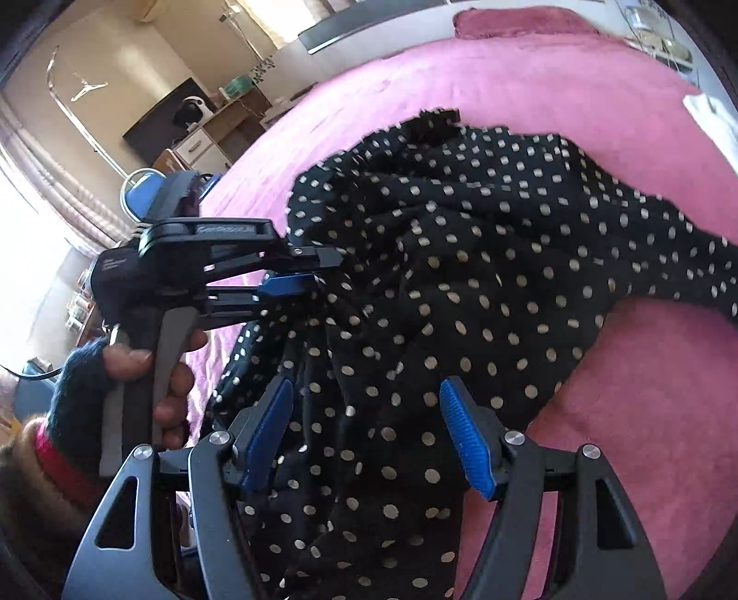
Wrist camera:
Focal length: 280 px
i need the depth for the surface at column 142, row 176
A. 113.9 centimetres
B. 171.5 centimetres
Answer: A
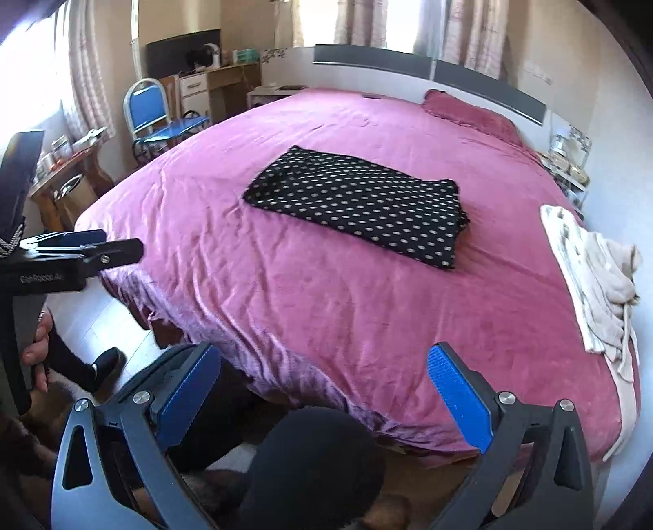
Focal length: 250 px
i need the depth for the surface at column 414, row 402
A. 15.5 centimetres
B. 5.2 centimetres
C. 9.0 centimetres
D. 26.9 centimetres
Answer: D
